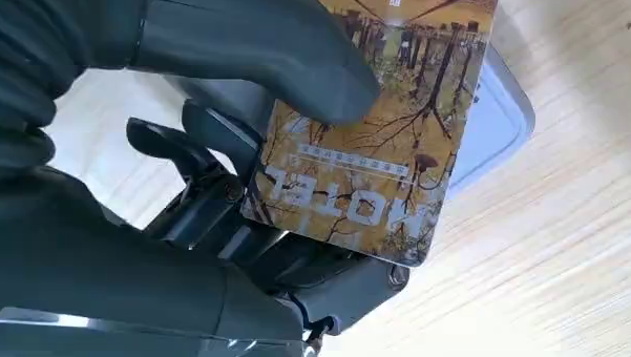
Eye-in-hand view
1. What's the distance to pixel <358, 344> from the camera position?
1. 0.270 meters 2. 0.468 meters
1. 0.270 meters
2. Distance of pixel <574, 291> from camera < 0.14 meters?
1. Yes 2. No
2. No
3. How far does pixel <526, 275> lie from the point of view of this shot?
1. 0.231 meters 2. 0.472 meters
1. 0.231 meters
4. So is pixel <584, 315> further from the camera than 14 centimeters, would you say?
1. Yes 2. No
1. Yes
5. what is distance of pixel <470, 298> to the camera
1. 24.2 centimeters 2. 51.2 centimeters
1. 24.2 centimeters
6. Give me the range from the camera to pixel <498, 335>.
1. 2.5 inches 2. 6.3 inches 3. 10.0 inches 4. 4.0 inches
3. 10.0 inches
